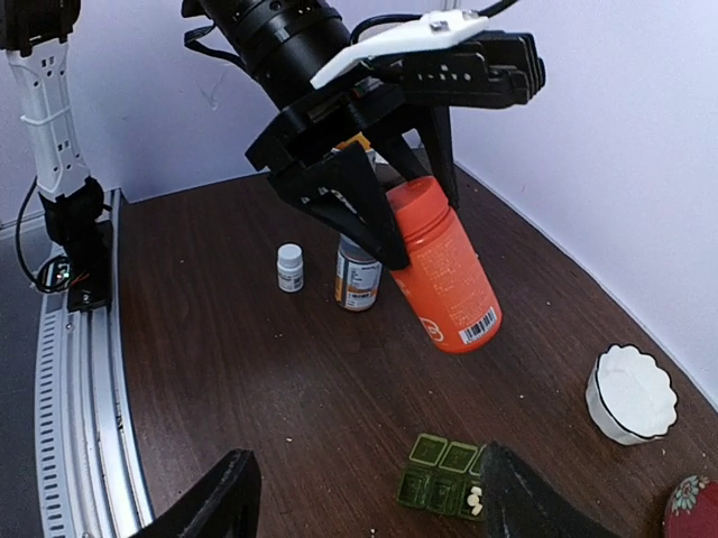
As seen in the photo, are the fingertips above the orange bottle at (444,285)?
no

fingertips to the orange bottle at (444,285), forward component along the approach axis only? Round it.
13 centimeters

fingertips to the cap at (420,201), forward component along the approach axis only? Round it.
14 centimeters

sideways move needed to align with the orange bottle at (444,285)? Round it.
4 centimeters right

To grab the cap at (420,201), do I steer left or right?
right

